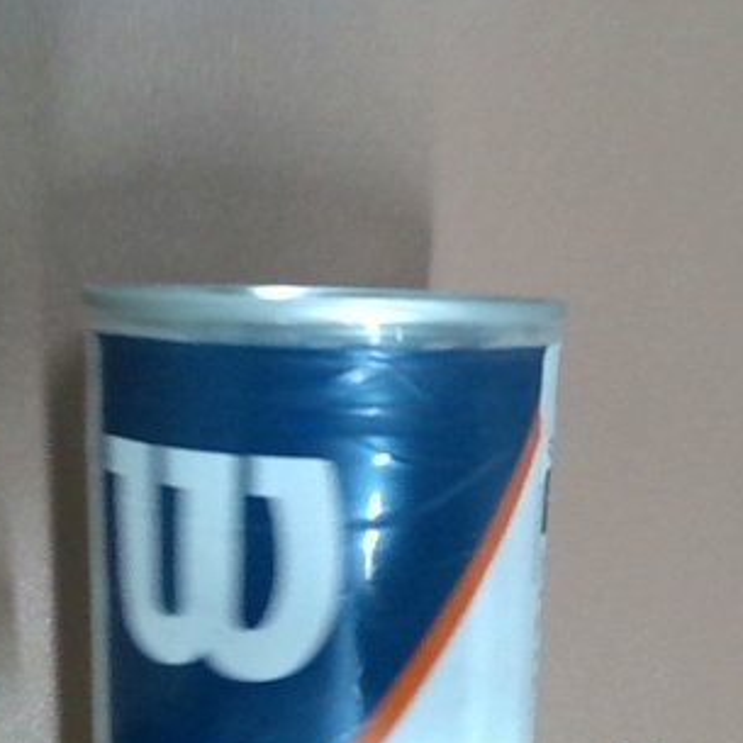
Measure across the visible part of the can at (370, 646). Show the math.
Real size ≈ 6.1 cm
Endpoints: (96, 646), (537, 646)
Apparent size = 537 - 96 = 441 px
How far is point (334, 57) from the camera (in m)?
0.178
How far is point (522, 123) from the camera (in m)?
0.194
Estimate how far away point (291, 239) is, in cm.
18.1
